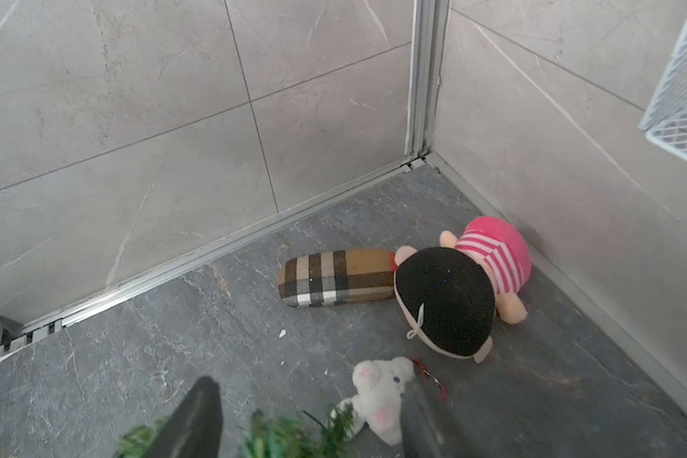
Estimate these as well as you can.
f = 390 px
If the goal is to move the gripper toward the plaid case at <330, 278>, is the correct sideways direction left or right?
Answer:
right
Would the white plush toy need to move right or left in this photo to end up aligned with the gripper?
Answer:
left
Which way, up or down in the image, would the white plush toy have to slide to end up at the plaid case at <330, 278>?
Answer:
up
